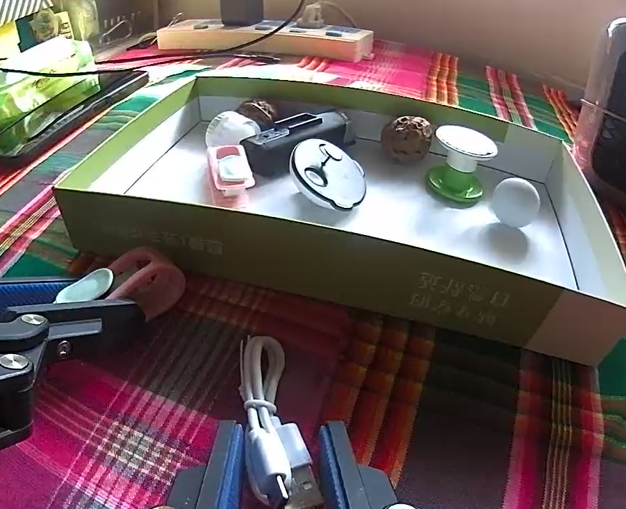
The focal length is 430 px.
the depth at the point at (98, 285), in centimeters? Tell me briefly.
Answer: Maybe 13.7 cm.
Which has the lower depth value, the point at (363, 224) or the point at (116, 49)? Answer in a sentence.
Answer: The point at (363, 224) is closer to the camera.
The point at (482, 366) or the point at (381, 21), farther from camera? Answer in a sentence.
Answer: The point at (381, 21) lies farther out.
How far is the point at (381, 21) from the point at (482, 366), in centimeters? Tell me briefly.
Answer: Best guess: 53.1 cm.
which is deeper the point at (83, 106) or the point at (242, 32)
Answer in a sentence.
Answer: The point at (242, 32) sits farther back.
